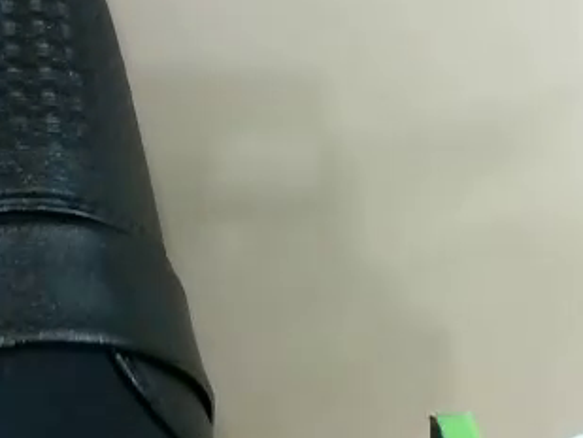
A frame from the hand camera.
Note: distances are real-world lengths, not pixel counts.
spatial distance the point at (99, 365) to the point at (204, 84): 10.5 centimeters
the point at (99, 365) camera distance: 9.8 centimeters
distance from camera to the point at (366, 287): 20.3 centimeters
